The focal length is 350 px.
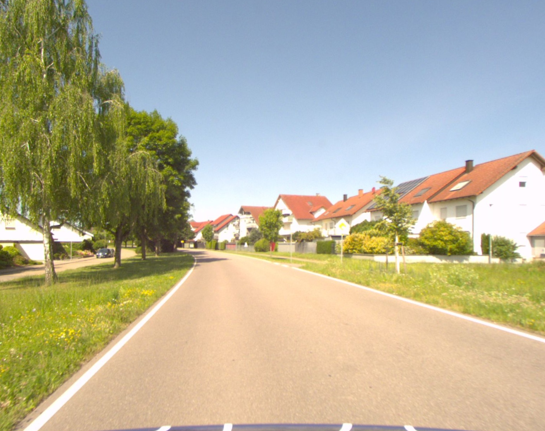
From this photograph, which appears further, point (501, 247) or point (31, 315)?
point (501, 247)

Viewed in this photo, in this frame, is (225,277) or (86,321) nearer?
(86,321)

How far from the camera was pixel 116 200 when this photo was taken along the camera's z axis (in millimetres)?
17401

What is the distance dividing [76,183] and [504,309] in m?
15.5

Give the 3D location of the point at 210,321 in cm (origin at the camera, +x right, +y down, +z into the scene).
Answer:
(-142, 234, 748)

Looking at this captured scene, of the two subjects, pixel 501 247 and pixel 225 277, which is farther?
pixel 501 247

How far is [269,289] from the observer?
12.4 meters

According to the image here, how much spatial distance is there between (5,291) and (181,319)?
1292cm

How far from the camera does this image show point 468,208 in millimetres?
37454

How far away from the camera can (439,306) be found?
916 cm

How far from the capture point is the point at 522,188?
3785 cm

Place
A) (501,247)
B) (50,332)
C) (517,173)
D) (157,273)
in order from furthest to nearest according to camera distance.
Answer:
(517,173) > (501,247) > (157,273) > (50,332)

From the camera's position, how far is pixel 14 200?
13.1 m

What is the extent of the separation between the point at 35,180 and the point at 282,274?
41.0 ft

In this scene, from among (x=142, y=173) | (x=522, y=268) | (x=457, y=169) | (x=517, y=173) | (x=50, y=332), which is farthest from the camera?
(x=457, y=169)

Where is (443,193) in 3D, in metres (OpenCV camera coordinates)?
(18.12, -2.12, 41.50)

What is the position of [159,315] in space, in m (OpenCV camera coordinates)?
(-2.74, 2.38, 7.93)

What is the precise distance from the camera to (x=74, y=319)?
7279 millimetres

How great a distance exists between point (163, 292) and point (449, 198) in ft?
115

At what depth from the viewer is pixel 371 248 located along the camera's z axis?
105ft

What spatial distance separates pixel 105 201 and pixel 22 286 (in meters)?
6.91

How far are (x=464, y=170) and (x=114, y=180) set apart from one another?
38972 millimetres

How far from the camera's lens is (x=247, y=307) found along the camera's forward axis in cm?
905
